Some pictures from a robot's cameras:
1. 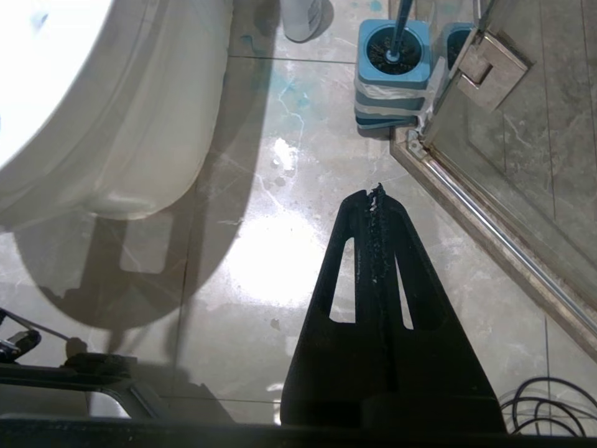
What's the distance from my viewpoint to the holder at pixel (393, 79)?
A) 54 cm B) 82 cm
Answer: A)
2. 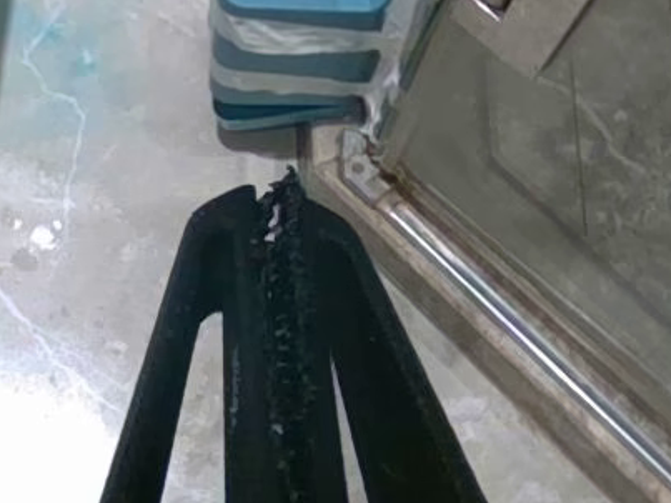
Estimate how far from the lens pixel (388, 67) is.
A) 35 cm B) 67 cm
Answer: B)
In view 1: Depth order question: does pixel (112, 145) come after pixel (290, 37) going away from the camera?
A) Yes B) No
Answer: B)
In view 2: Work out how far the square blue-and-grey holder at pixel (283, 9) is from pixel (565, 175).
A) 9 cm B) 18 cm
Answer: B)
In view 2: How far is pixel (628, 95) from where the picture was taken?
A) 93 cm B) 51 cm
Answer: B)
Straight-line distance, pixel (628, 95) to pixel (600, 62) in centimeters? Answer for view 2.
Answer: 2 cm
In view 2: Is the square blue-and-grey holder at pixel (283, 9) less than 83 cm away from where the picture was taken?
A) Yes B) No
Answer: A)
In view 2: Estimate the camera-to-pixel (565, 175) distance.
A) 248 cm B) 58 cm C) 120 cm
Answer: B)
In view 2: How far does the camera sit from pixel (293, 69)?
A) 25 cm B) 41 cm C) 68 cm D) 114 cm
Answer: C)
